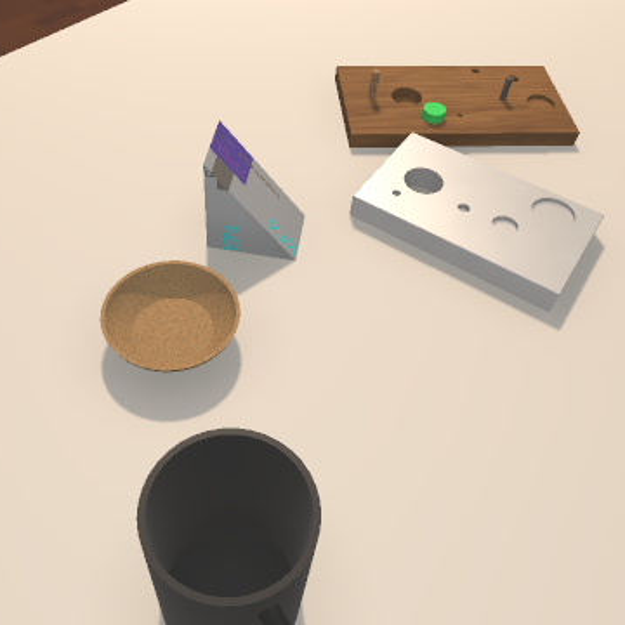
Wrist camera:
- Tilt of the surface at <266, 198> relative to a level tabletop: 49°
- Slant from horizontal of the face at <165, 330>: 0°
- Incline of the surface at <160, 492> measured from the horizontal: 90°
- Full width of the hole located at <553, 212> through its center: 3 centimeters
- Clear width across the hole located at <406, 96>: 3 centimeters
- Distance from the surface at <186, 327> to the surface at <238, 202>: 9 centimeters
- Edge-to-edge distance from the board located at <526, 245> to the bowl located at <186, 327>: 13 centimeters
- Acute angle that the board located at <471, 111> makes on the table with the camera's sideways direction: 6°
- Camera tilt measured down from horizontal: 52°
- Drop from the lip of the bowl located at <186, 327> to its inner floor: 2 centimeters
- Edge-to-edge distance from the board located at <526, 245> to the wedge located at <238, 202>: 3 centimeters
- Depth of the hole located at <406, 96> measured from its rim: 1 centimeter
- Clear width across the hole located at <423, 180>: 3 centimeters
